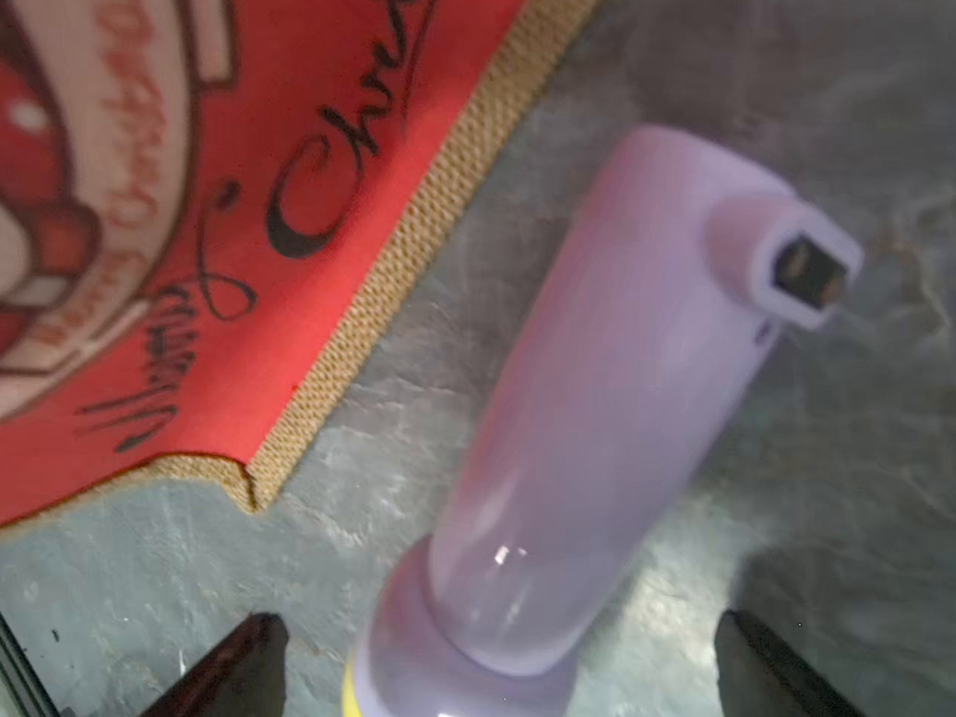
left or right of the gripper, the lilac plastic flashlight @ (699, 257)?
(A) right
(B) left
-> A
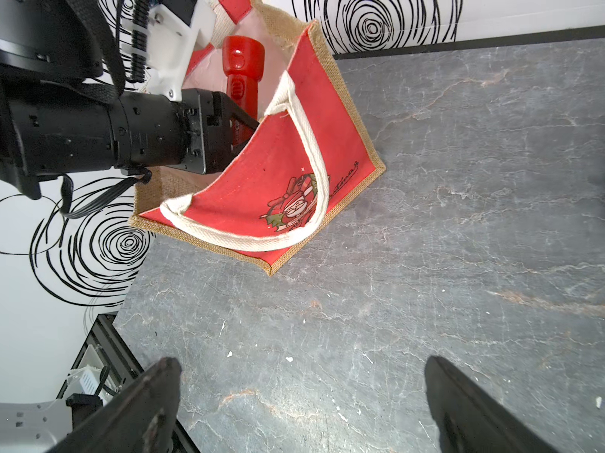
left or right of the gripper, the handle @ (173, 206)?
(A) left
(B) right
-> A
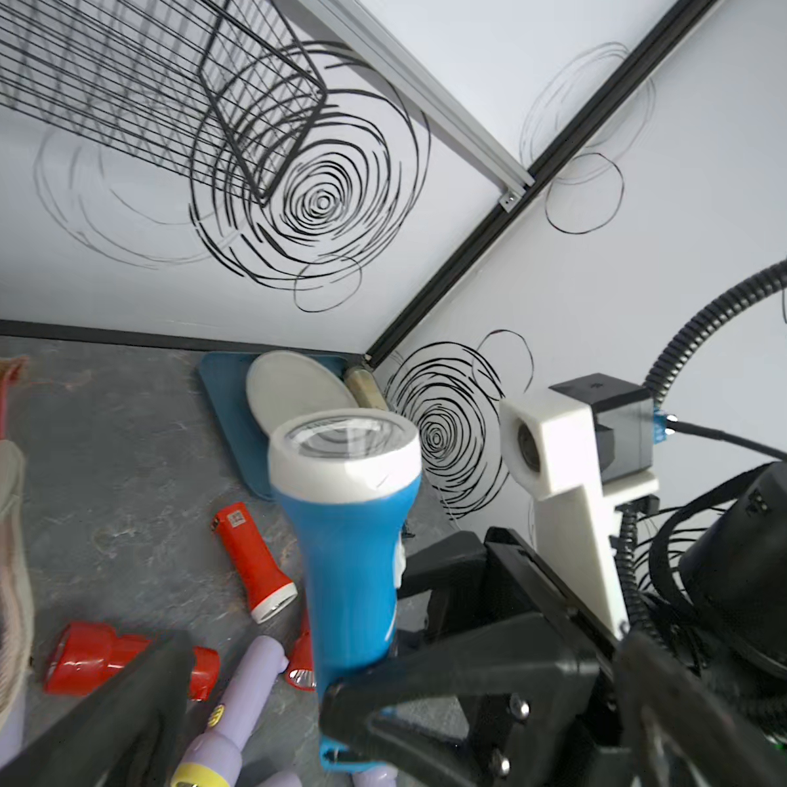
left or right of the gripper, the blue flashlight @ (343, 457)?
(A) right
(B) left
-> B
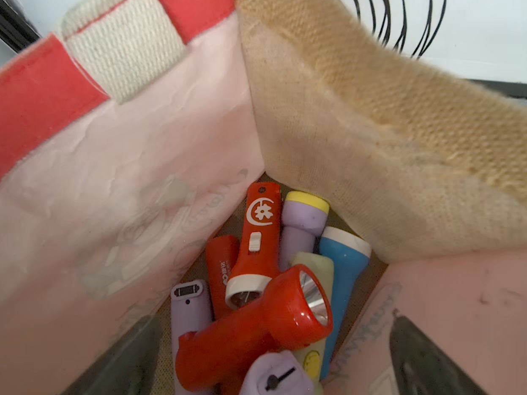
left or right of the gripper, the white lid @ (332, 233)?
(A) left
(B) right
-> B
